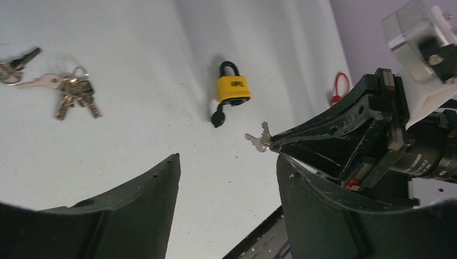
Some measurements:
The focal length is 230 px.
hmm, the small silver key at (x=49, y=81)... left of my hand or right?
left
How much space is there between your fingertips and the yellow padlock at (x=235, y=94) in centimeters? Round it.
20
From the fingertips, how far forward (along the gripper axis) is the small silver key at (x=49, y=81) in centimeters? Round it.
9
